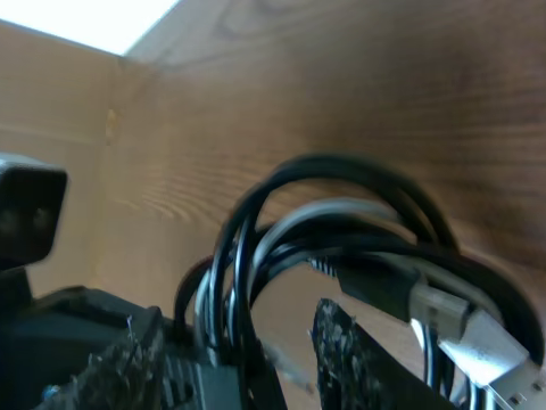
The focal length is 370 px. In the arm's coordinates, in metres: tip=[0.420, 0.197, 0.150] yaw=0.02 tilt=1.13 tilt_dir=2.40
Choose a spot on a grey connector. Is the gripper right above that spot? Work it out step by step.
Grey connector: pixel (487, 353)
Spot straight below the gripper: (410, 326)
Gap right in the picture ≈ 0.020 m
Gap up in the picture ≈ -0.008 m
Picture right, in the arm's axes = (cos(yaw), sin(yaw)) = (cos(0.02), sin(0.02)) = (1.000, 0.020)
Picture up, in the arm's axes = (-sin(yaw), cos(yaw)) = (-0.020, 1.000)
Move = gap right * picture right + gap up * picture up = 0.020 * (1.000, 0.020) + (-0.008) * (-0.020, 1.000) = (0.020, -0.008) m
New position = tip + move = (0.420, 0.197) + (0.020, -0.008) = (0.440, 0.189) m
Length of the move = sqrt(0.020^2 + (-0.008)^2) = 0.022 m
Lined up (within 0.02 m)? 0.022 >= 0.02, so no
